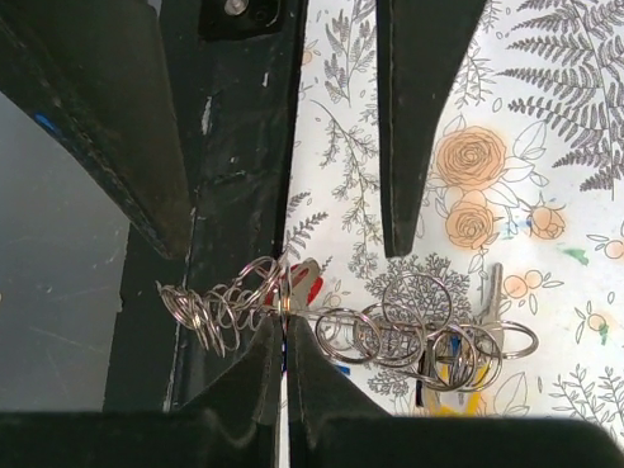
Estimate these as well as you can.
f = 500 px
[request] how far away is the point at (557, 299) from the point at (133, 214)
I need it in mm.
[reply] 231 millimetres.
[request] Farther one, the point at (133, 214) or the point at (557, 299)?
[reply] The point at (557, 299).
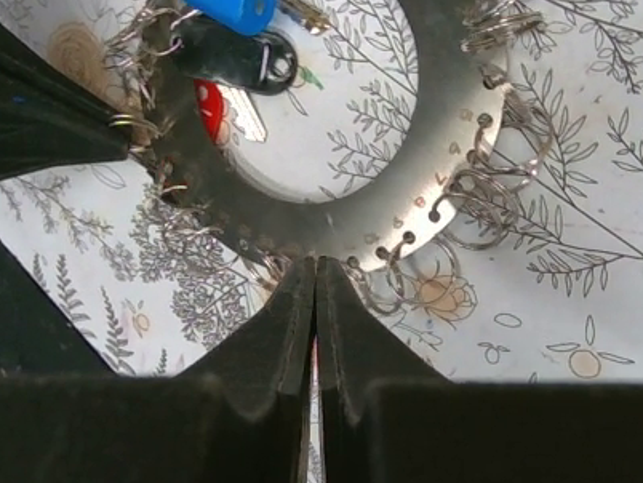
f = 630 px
[request] how far away is the point at (215, 111) from the point at (311, 271)
I need it in mm.
[reply] 122 millimetres.
[request] Farther one, the point at (349, 101) or the point at (91, 34)?
[reply] The point at (91, 34).
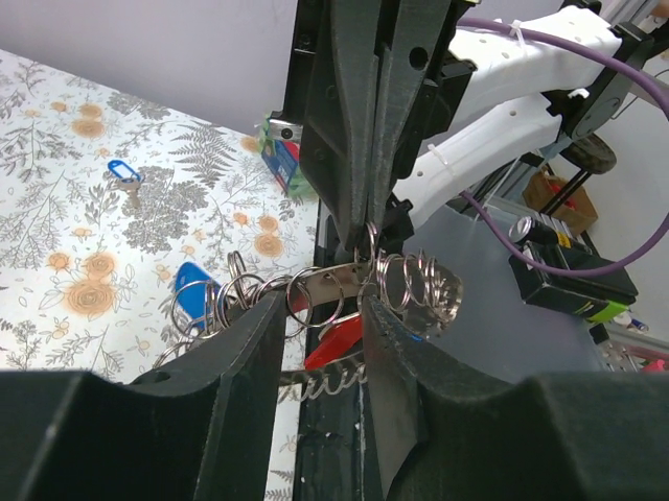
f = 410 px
[request] how far away is the point at (132, 440) from the point at (245, 30)
I need it in mm.
[reply] 673 millimetres.
[request] Farther one, the point at (435, 359) or the point at (461, 231)?
[reply] The point at (461, 231).
